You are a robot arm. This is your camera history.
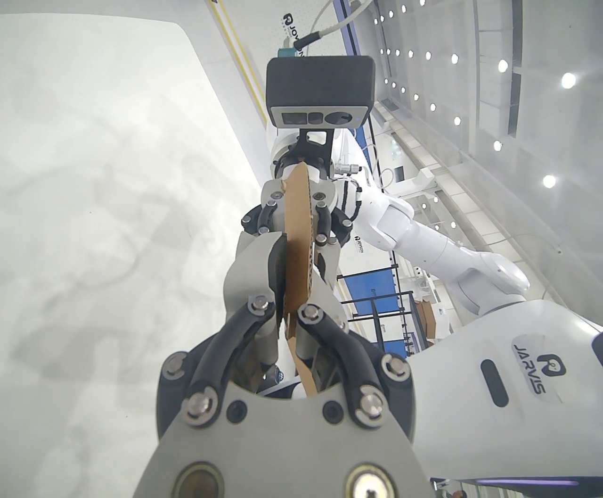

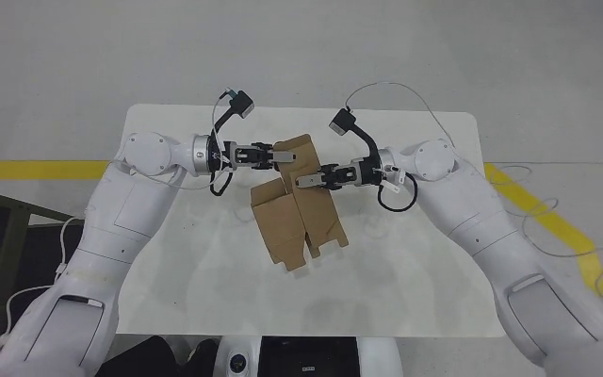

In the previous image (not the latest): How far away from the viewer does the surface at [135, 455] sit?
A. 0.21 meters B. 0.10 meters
A
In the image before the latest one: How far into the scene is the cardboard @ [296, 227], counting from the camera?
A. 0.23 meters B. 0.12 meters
B
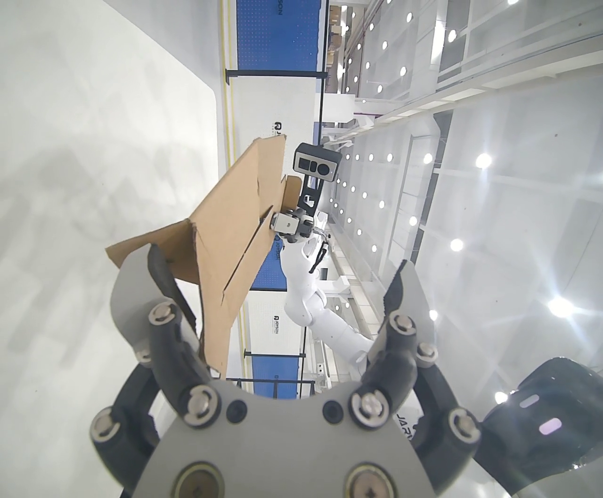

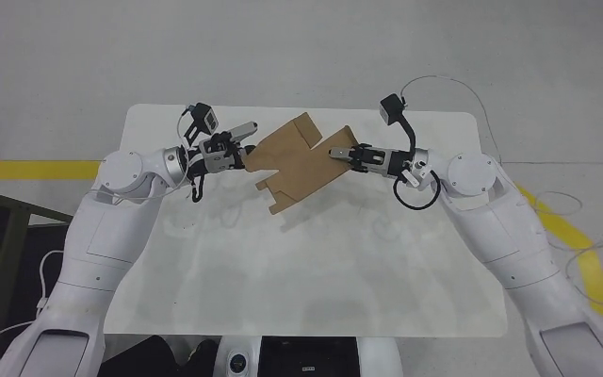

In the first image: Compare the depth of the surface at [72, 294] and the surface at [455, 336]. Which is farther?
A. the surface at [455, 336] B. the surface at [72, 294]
A
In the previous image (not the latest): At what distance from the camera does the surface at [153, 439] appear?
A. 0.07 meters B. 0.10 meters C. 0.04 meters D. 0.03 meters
A
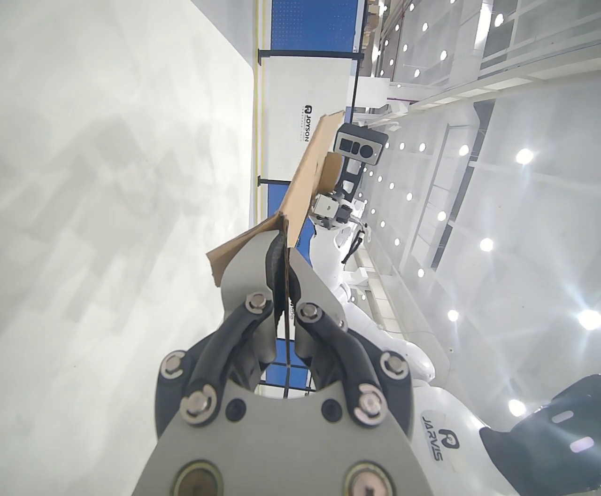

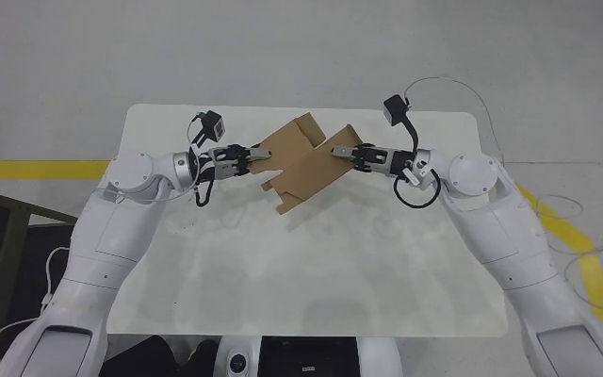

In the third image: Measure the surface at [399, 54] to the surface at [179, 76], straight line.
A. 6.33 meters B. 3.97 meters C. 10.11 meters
A
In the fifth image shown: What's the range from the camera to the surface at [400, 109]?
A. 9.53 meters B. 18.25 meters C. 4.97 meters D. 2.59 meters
C
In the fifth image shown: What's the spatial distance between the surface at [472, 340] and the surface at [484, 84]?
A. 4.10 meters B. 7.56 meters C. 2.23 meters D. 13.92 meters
A
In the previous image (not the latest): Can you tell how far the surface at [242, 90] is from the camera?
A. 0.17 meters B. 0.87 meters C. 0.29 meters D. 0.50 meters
D
